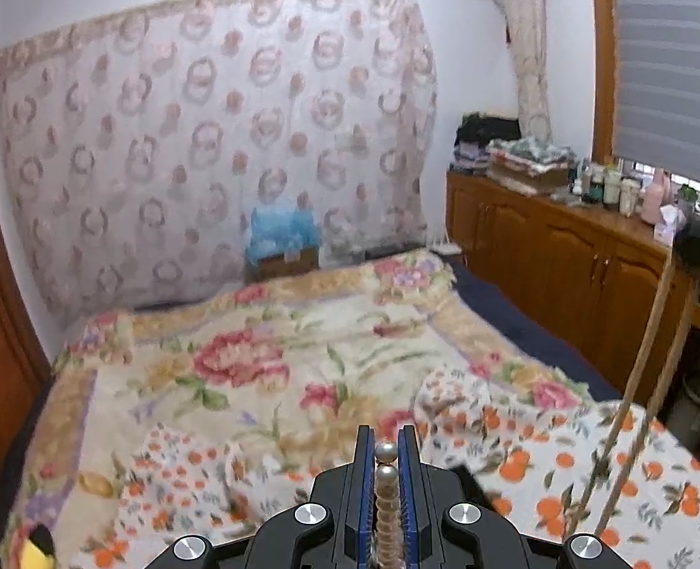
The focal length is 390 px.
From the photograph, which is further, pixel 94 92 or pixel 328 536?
pixel 94 92

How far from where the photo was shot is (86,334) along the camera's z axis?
111.2cm

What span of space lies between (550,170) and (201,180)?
65.01 inches

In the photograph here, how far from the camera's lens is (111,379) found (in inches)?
36.96

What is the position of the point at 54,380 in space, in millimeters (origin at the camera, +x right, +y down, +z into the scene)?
(-913, 247, 920)

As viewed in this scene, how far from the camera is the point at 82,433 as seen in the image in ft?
2.35

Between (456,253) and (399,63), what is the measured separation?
114.0 centimetres

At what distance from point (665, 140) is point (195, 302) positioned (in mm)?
2100

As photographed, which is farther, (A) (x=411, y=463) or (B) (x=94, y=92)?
(B) (x=94, y=92)

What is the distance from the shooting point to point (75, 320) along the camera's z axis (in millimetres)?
1787

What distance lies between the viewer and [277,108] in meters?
1.81

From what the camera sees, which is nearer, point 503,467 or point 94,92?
point 503,467

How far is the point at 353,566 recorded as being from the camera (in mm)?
62

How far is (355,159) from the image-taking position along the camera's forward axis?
2014 millimetres

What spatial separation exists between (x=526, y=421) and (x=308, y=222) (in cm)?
165.2

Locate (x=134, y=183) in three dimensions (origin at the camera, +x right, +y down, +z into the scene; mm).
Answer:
(-1068, -531, 1690)

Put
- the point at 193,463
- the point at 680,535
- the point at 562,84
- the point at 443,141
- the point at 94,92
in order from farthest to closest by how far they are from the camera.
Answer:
the point at 443,141, the point at 562,84, the point at 94,92, the point at 193,463, the point at 680,535

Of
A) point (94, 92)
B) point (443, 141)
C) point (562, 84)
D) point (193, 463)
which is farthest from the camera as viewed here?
point (443, 141)

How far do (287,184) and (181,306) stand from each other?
3.088 feet

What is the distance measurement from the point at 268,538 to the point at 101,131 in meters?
2.06

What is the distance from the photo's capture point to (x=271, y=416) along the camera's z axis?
2.670ft

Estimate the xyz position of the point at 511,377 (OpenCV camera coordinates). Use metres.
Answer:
(0.392, 0.220, 0.874)

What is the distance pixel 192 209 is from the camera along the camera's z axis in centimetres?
185.1
